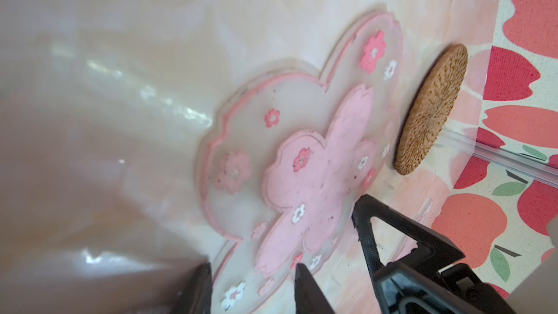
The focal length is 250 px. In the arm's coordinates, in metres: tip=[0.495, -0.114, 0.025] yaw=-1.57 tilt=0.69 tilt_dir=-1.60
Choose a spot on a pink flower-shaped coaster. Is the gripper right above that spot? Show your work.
Pink flower-shaped coaster: at (295, 150)
Spot straight below the gripper: (231, 253)
Error right in the image ≈ 0.032 m
Error up in the image ≈ 0.036 m
Image right, in the arm's axes = (cos(yaw), sin(yaw)) = (cos(-1.57), sin(-1.57)) = (0.001, -1.000)
Image up, in the arm's axes = (-sin(yaw), cos(yaw)) = (1.000, 0.001)
Move = error right × image right + error up × image up = 0.032 × (0.001, -1.000) + 0.036 × (1.000, 0.001) = (0.036, -0.032) m
New position = tip + move = (0.495, -0.114) + (0.036, -0.032) = (0.531, -0.146) m
Distance to move = √(0.036² + (-0.032)²) = 0.048 m
Lined up (within 0.02 m)? 0.048 ≥ 0.02, so no
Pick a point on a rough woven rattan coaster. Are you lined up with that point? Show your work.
Rough woven rattan coaster: at (437, 94)
Spot straight below the gripper: (231, 253)
Error right in the image ≈ 0.195 m
Error up in the image ≈ 0.025 m
Image right, in the arm's axes = (cos(yaw), sin(yaw)) = (cos(-1.57), sin(-1.57)) = (0.001, -1.000)
Image up, in the arm's axes = (-sin(yaw), cos(yaw)) = (1.000, 0.001)
Move = error right × image right + error up × image up = 0.195 × (0.001, -1.000) + 0.025 × (1.000, 0.001) = (0.025, -0.195) m
New position = tip + move = (0.495, -0.114) + (0.025, -0.195) = (0.520, -0.309) m
Distance to move = √(0.025² + (-0.195)²) = 0.197 m
Lined up (within 0.02 m)? 0.197 ≥ 0.02, so no
